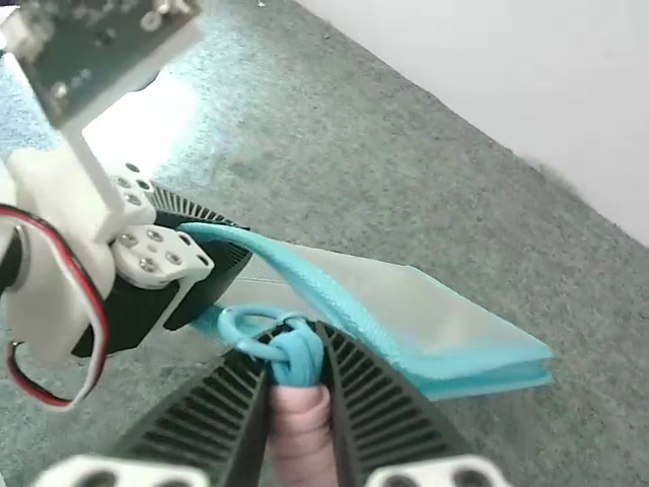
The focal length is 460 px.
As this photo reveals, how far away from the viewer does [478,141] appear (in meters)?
0.551

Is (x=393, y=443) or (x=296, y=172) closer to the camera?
(x=393, y=443)

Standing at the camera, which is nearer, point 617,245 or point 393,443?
point 393,443

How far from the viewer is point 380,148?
51.2 cm

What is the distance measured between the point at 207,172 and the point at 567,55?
0.394 m

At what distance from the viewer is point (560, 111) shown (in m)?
0.522

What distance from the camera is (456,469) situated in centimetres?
7.5

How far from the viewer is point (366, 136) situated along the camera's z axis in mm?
519

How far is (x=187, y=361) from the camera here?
0.328 m

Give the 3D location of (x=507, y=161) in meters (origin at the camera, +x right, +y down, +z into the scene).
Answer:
(0.205, -0.097, 0.540)

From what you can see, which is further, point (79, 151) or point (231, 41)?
point (231, 41)

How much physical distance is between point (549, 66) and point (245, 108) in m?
0.336

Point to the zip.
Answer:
[335, 294]

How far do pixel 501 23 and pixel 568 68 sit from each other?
9.1cm

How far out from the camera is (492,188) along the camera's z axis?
0.513m

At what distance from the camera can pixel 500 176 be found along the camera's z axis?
0.525 m

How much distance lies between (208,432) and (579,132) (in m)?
0.552

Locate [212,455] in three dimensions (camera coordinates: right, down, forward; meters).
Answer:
(-0.021, 0.037, 0.081)
